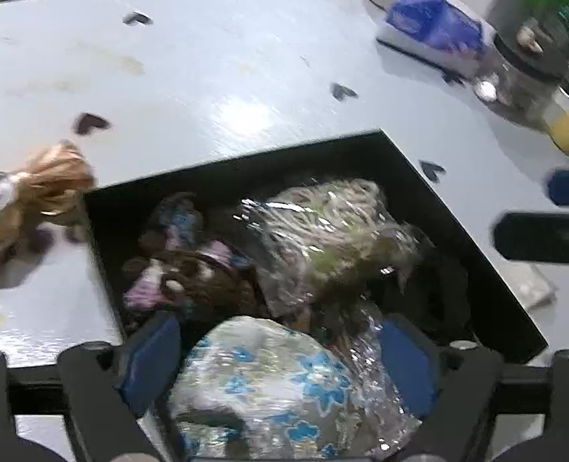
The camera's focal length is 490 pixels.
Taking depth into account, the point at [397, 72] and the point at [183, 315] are 38.5 cm apart.
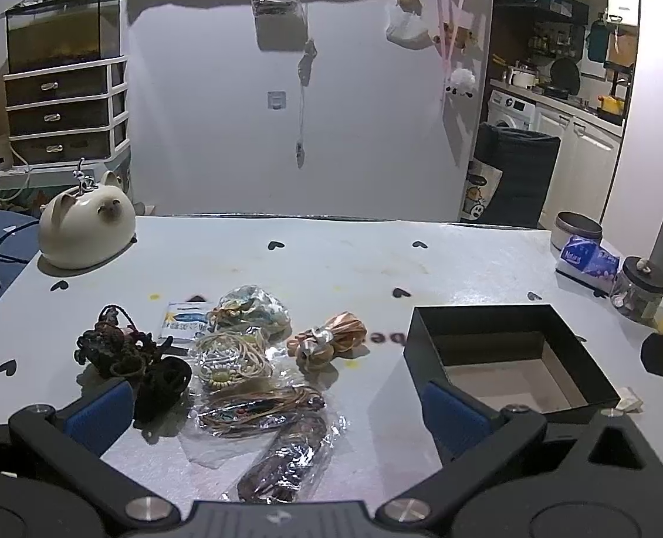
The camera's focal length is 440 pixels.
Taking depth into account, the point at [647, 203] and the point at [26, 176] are 245.3 cm apart.
